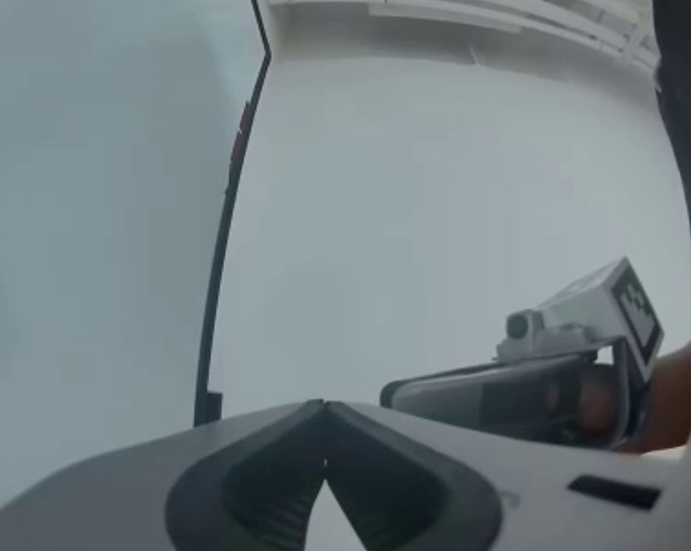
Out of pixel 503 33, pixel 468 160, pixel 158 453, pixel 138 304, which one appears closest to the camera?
pixel 158 453

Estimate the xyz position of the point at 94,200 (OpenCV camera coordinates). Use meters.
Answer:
(-0.176, -0.053, 0.147)

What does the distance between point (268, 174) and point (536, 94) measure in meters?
1.503

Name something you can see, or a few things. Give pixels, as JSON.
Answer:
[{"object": "pale whiteboard", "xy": [11, 162]}]

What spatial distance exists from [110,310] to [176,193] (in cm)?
13.5

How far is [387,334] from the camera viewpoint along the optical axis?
87.9cm

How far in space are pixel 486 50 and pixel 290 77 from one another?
1.213 meters

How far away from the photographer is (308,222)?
1.000 m

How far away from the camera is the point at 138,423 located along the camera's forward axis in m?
0.187

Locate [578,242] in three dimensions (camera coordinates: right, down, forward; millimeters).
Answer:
(953, -127, 953)

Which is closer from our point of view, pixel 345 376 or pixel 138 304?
pixel 138 304

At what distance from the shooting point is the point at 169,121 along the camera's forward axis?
0.216m

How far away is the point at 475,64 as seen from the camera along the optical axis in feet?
4.153

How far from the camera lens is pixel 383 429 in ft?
0.269

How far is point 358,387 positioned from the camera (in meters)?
0.834

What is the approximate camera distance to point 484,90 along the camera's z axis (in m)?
1.199

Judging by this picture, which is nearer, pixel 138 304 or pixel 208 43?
pixel 138 304

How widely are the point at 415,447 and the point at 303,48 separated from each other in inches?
74.65
